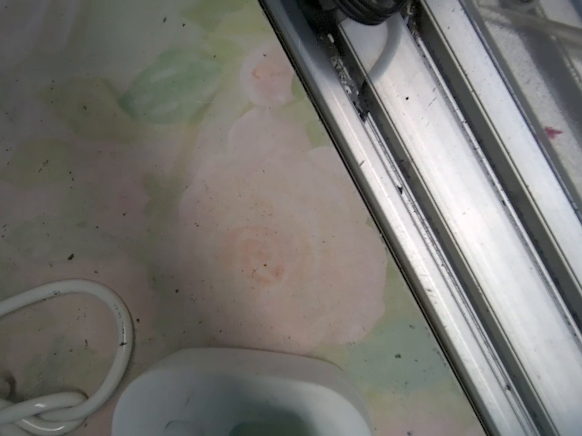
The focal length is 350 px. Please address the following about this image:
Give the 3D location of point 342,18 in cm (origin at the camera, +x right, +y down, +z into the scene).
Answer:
(2.0, -7.3, 15.2)

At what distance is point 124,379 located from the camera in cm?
15.3

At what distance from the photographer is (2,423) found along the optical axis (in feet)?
0.453

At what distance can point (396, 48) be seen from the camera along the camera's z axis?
0.496 ft

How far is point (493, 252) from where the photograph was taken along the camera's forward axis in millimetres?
143

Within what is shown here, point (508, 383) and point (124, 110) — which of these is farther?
point (124, 110)

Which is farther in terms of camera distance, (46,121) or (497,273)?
(46,121)

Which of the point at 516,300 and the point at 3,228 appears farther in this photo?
the point at 3,228

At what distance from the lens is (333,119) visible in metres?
0.152

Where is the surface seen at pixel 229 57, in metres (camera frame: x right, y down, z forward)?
(-0.027, -0.063, 0.158)

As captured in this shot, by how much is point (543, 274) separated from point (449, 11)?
3.98 inches

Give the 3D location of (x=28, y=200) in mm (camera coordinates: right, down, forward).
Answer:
(-127, -8, 165)

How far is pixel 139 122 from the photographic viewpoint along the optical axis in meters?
0.161

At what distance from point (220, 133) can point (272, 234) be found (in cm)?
4.7

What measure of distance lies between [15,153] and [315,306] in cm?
15.9

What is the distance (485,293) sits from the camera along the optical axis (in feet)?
0.464

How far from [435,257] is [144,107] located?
5.46 inches

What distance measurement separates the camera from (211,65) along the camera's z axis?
0.158 m

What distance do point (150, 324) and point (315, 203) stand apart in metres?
0.090

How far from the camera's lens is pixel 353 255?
0.482ft

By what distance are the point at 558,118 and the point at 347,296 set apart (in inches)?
3.87
